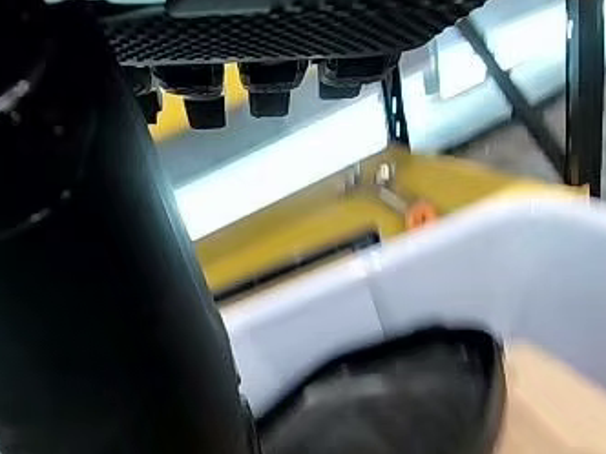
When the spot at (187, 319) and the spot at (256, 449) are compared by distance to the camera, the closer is the spot at (187, 319).
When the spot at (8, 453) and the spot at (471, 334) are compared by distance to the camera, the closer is the spot at (8, 453).
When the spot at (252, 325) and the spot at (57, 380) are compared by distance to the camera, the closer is the spot at (57, 380).
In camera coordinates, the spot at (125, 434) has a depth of 6.8 centimeters.
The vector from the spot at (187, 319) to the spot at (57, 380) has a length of 1.8 centimeters.
